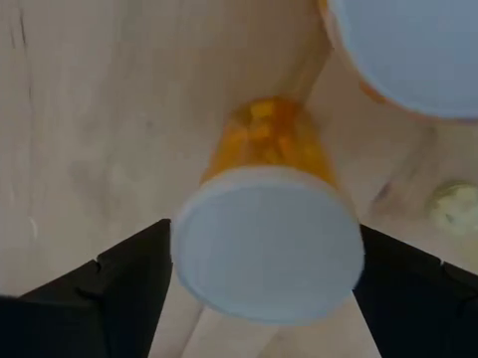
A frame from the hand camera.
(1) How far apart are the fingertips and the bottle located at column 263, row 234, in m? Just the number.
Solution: 0.03
